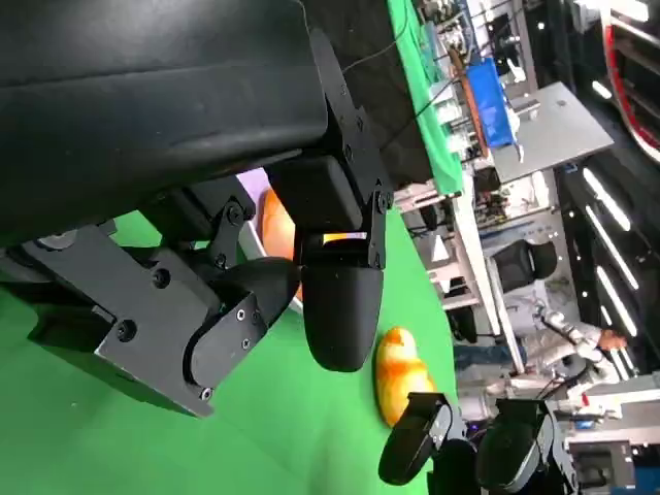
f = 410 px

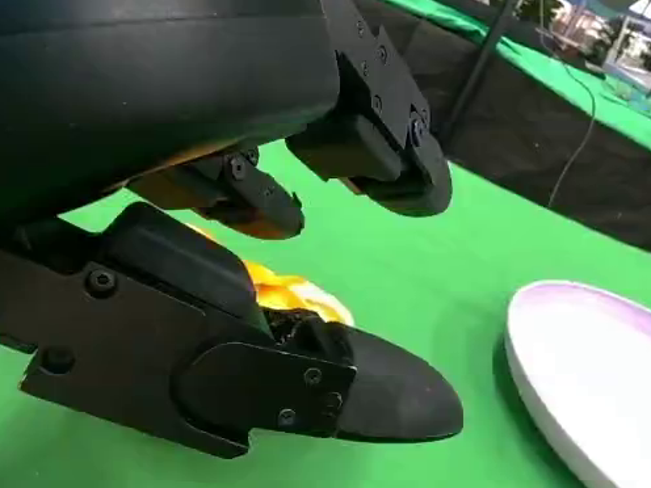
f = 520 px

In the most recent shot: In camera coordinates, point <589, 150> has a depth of 0.94m.
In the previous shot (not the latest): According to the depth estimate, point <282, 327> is 0.27m from the camera.
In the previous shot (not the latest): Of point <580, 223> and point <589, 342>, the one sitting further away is point <580, 223>.
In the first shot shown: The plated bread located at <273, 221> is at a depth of 0.28m.
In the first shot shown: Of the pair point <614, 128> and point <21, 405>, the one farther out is point <614, 128>.
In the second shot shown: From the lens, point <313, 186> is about 0.40m away.
